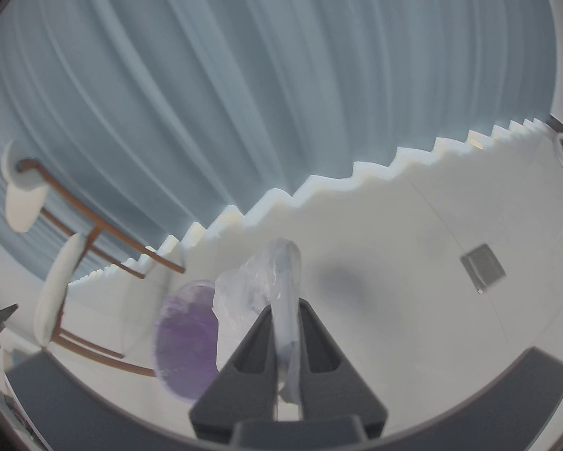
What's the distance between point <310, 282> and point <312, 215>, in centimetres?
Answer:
About 24.8 cm.
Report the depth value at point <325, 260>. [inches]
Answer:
About 20.5 in.
